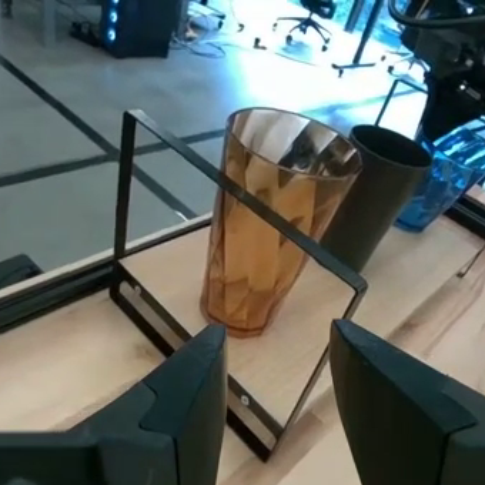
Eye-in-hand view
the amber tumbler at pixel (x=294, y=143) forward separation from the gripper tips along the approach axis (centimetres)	24
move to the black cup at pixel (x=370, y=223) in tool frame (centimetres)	right by 11; down by 6; forward by 32
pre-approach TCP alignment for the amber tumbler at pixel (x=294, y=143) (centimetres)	right by 3; up by 2
